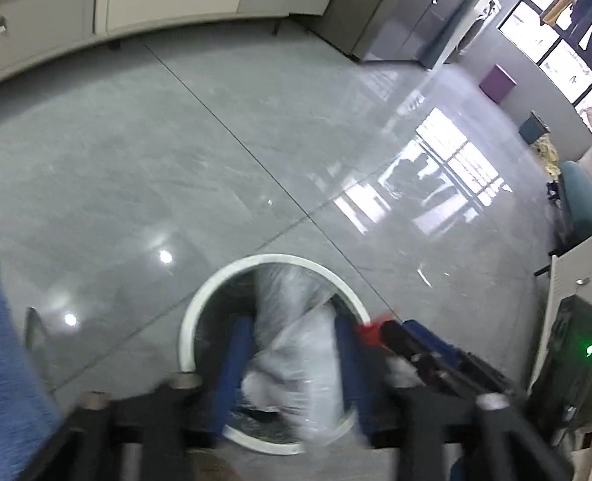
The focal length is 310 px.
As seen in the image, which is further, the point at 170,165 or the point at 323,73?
the point at 323,73

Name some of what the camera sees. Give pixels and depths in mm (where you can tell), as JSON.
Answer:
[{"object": "round white-rimmed trash bin", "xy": [197, 305], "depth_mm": 327}, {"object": "clear crumpled plastic bag", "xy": [298, 355]}]

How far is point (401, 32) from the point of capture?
1408 millimetres

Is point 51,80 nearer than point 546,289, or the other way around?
point 51,80

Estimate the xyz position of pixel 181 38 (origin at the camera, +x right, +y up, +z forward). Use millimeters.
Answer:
(-477, 843, 1022)

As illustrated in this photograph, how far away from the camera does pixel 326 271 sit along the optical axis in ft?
1.365

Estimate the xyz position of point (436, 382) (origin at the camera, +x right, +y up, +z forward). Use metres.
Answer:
(0.079, -0.080, 0.147)

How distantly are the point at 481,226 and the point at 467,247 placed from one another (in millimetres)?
211

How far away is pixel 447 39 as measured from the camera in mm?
1722

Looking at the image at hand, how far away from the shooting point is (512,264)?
1145 millimetres

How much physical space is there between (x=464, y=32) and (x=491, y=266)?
204.8 cm

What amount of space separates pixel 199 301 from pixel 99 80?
3.021 ft

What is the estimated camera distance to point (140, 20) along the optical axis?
0.768 m

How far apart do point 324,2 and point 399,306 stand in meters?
1.506

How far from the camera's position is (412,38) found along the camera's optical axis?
1.549 metres

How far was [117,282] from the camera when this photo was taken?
1.773 ft

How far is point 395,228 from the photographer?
36.18 inches

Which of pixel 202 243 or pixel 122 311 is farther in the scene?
pixel 202 243
